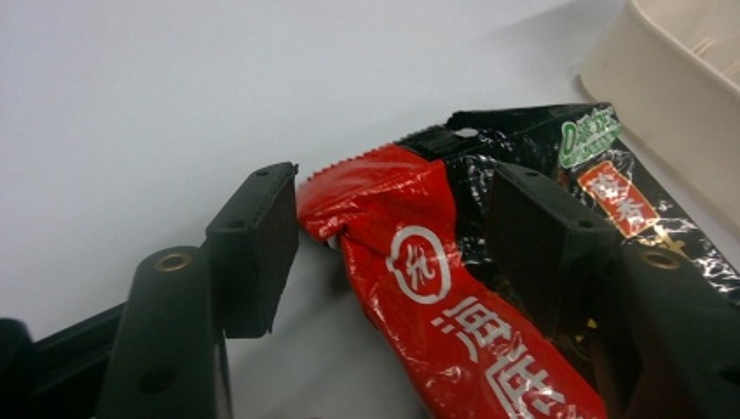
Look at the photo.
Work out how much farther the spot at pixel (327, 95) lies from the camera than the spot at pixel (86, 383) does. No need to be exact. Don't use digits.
five inches
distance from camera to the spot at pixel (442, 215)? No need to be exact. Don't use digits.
five inches
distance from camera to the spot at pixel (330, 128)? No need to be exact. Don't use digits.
seven inches
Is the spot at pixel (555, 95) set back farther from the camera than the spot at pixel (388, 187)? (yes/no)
yes
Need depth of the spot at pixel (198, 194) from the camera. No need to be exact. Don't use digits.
five inches
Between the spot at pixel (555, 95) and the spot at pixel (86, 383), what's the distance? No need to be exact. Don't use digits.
ten inches
